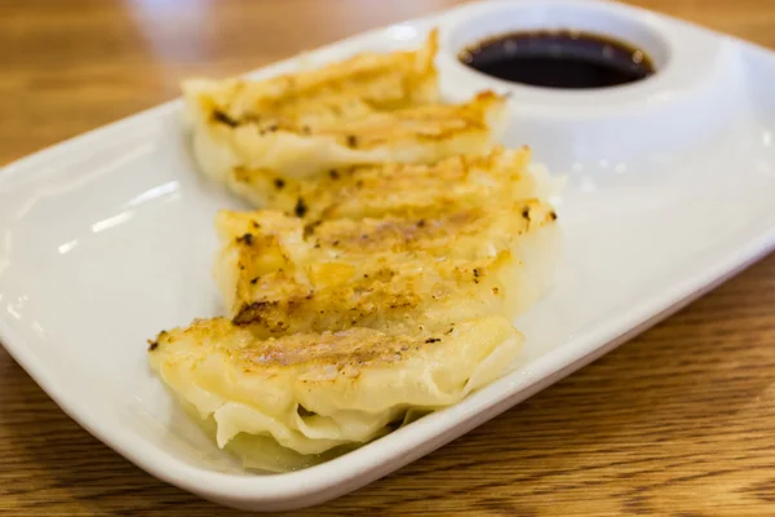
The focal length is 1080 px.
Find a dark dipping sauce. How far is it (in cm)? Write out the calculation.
Position in the image: (559, 58)
Opposite edges: (459, 56), (652, 63)
Size in pixels = sqrt((652 - 459)^2 + (63 - 56)^2) = 193 px
Actual size ≈ 6.5 cm
Depth = focal length * actual size / size in pixels = 1080 * 6.5 / 193 = 36.4 cm
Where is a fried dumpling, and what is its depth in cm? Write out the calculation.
Position in the image: (323, 381)
Opposite edges: (176, 394), (514, 358)
Size in pixels = sqrt((514 - 176)^2 + (394 - 358)^2) = 340 px
Actual size ≈ 7.0 cm
Depth = focal length * actual size / size in pixels = 1080 * 7.0 / 340 = 22.2 cm
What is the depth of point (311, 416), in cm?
22.5
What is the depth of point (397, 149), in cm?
29.6
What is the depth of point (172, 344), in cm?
23.8
